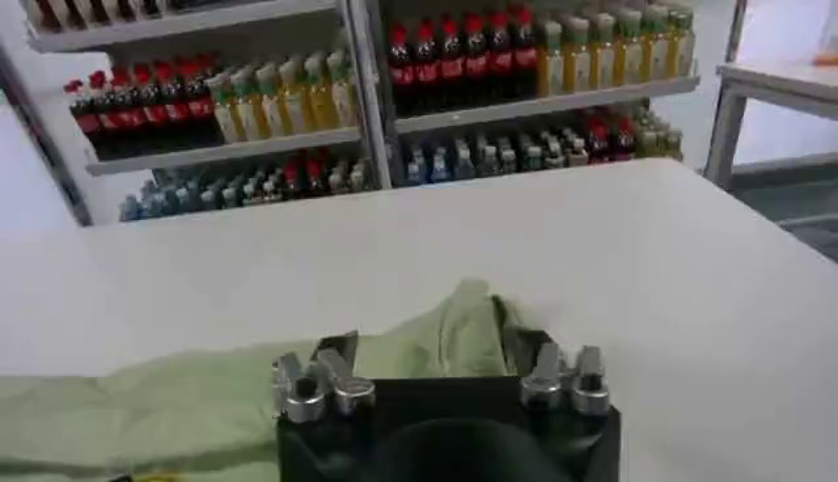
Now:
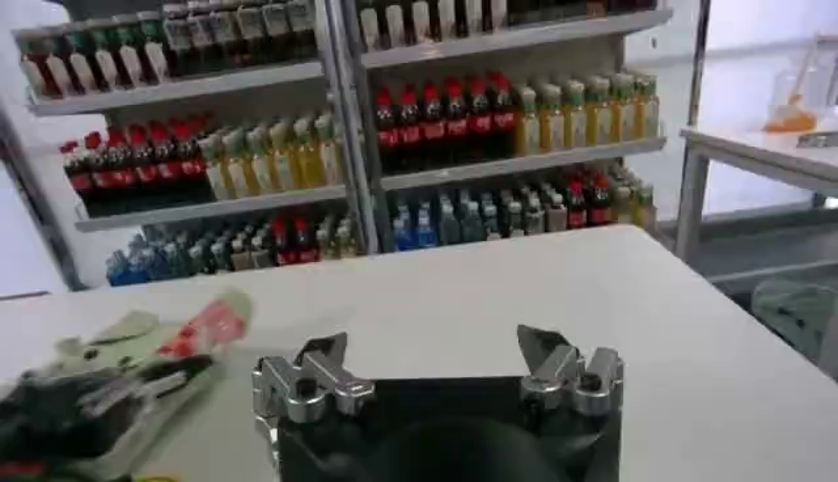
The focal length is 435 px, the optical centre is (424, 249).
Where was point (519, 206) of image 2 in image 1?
[538, 151]
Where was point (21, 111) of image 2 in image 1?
[23, 48]
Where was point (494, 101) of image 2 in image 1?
[516, 36]
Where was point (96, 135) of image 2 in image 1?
[100, 74]
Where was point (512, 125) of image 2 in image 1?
[535, 63]
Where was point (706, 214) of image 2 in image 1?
[737, 163]
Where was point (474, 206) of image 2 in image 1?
[491, 151]
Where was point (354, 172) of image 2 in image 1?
[367, 114]
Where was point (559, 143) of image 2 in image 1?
[584, 83]
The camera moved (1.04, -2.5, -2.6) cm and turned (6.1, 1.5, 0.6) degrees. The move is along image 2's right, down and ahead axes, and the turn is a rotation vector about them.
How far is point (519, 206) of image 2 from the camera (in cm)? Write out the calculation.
Match in image 1: (538, 151)
Lens distortion: small
Corrected for the turn = (538, 151) rotated by (-6.1, -1.5, -0.6) degrees = (523, 198)
Disparity in y = 198 - 206 = -8 px, too small to triangulate
Estimated depth: about 140.0 cm
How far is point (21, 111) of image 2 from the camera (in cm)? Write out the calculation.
Match in image 1: (23, 48)
Lens distortion: small
Corrected for the turn = (23, 48) rotated by (-6.1, -1.5, -0.6) degrees = (17, 102)
Disparity in y = 102 - 111 = -9 px, too small to triangulate
Estimated depth: about 185.5 cm
